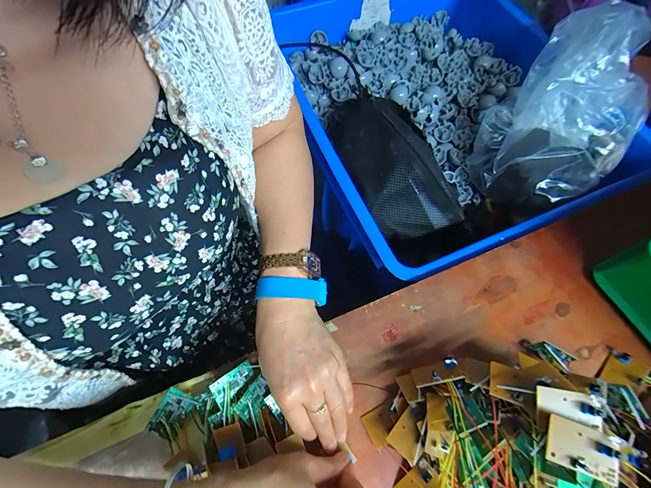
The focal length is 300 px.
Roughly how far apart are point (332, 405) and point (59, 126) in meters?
0.278

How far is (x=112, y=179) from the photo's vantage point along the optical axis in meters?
0.177

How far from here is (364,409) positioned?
310 mm

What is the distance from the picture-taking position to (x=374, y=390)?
0.317 metres

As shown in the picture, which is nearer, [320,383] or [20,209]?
[20,209]

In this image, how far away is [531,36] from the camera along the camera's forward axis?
0.644m

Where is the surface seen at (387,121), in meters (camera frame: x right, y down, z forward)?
(0.095, -0.188, 0.458)

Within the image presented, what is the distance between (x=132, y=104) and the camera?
0.175 metres

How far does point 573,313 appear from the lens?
368 millimetres

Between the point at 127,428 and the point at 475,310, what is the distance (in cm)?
39.9

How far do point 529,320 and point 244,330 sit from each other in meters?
0.366

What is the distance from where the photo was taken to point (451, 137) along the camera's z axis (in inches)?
23.47

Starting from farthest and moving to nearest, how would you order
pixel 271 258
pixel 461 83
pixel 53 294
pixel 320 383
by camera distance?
pixel 461 83 → pixel 271 258 → pixel 320 383 → pixel 53 294

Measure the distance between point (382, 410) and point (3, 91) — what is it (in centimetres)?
36.3

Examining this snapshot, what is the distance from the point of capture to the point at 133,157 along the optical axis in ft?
0.597

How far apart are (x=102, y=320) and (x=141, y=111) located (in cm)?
14.0

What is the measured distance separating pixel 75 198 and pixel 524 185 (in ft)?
1.835

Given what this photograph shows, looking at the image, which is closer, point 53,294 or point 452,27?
point 53,294

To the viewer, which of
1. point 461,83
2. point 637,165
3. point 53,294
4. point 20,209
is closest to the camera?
point 20,209

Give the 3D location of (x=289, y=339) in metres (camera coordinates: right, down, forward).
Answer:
(-0.032, 0.084, 0.259)

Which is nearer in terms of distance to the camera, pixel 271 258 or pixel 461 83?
pixel 271 258

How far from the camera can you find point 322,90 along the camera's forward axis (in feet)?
2.051

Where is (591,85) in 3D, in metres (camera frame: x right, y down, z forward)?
(0.423, -0.252, 0.483)
